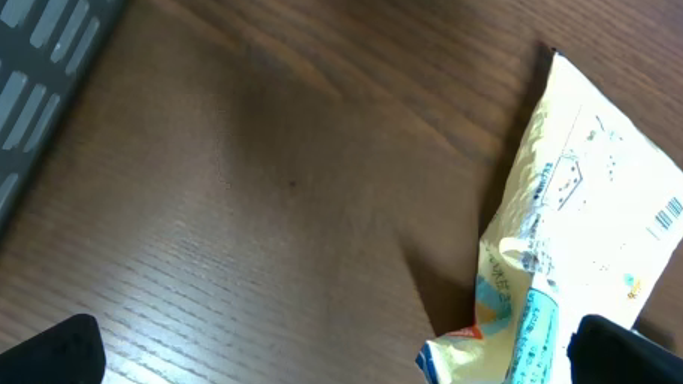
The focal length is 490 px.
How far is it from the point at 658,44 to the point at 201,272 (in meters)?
0.32

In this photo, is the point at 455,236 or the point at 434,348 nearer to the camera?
the point at 434,348

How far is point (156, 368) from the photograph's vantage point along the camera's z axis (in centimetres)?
25.0

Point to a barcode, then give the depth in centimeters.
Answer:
[668,214], 26.8 centimeters

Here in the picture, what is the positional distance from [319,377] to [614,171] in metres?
0.19

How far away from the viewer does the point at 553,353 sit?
8.67 inches

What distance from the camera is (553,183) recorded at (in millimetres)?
238

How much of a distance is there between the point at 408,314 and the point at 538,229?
0.288ft

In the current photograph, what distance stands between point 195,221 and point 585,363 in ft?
0.68

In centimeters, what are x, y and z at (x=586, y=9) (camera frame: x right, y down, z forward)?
(15.5, -11.6, 30.4)

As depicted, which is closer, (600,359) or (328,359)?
(600,359)

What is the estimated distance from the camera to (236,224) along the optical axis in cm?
25.9

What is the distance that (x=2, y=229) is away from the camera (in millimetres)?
236

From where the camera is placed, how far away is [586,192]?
0.24 metres

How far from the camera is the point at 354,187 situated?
0.27 m

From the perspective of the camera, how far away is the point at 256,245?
26.1 cm

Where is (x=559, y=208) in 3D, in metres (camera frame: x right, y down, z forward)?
(0.106, 0.008, 0.238)

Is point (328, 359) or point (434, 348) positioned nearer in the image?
point (434, 348)
